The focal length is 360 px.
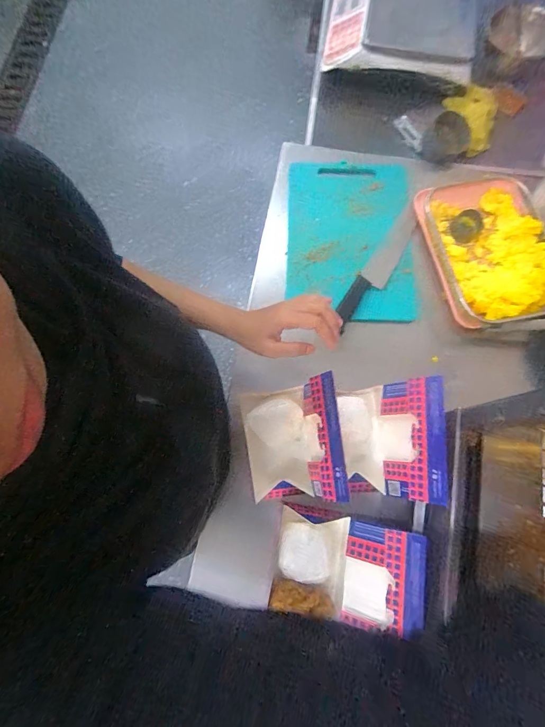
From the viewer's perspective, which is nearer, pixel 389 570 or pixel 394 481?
pixel 389 570

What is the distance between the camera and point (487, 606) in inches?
16.40

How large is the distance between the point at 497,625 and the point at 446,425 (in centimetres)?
23.0

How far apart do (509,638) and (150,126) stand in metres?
2.170

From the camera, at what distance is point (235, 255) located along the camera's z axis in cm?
160.7

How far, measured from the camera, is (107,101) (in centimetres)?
173.7

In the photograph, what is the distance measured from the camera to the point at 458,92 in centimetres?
78.7

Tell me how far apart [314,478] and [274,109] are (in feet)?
6.348

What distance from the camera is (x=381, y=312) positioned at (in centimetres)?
68.3

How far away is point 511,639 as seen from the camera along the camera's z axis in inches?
15.35

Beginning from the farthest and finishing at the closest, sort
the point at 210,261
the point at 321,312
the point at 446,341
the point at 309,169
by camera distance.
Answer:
the point at 210,261
the point at 309,169
the point at 446,341
the point at 321,312

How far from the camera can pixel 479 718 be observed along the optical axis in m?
0.356

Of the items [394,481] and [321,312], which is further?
[394,481]

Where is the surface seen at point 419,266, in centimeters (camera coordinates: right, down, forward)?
(29.0, -19.0, 70.6)

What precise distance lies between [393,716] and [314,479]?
26.5cm

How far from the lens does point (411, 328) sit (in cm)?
68.0

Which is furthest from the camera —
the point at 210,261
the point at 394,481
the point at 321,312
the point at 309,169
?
the point at 210,261

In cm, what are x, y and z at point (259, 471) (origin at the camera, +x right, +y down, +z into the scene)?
(-2.1, 17.5, 57.9)

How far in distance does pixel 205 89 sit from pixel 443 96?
1.583 m

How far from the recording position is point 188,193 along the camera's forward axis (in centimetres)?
167.8

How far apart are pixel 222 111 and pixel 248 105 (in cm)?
13.9

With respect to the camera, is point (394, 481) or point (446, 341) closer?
point (394, 481)

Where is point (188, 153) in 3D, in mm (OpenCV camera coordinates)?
(-405, -1014, 1730)
